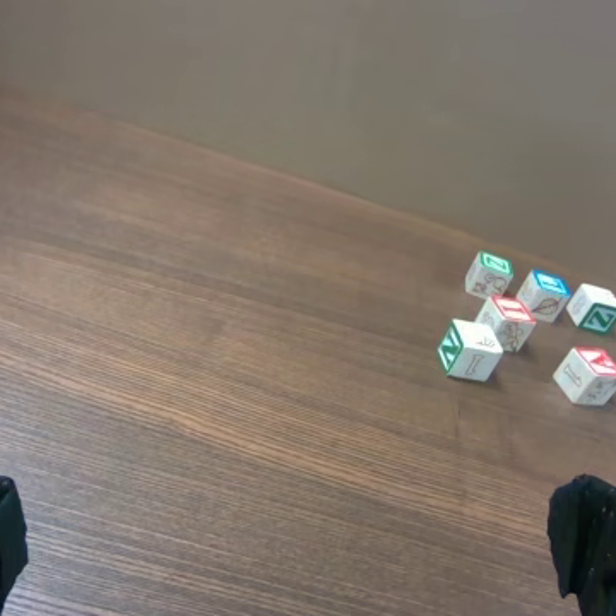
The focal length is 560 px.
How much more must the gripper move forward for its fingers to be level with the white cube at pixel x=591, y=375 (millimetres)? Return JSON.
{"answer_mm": 259}
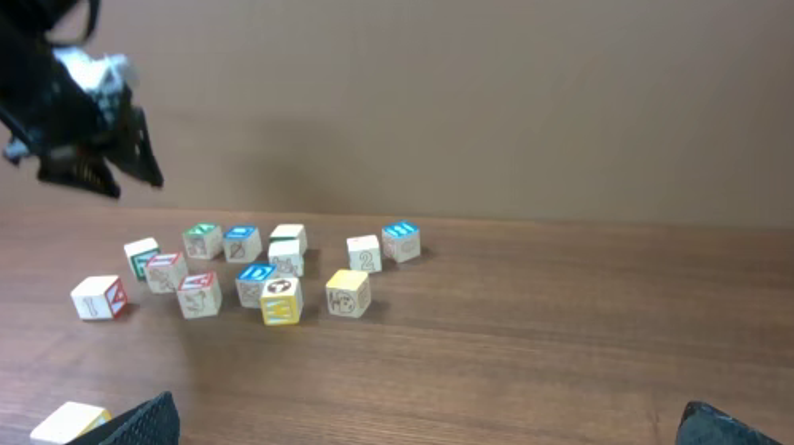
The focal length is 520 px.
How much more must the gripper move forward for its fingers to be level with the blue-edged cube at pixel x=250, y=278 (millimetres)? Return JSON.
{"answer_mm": 338}
